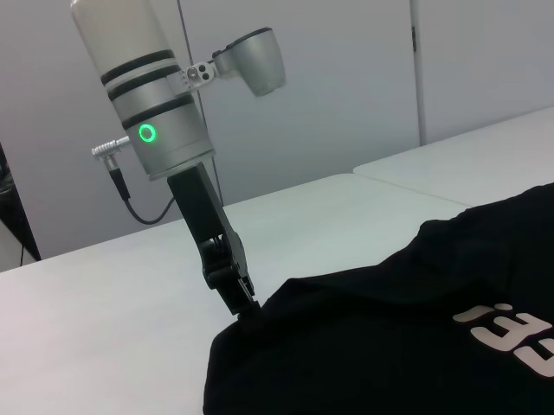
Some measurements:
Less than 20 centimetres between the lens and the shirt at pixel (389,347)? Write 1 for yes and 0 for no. 0
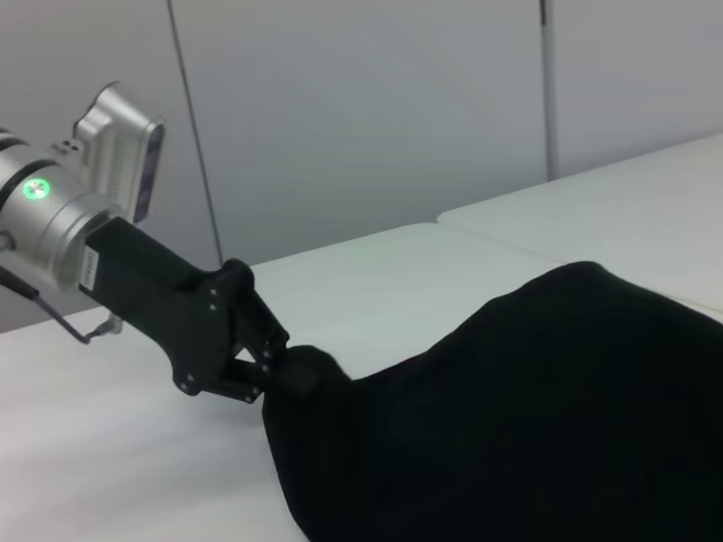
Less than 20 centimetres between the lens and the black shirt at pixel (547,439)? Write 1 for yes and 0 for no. 0
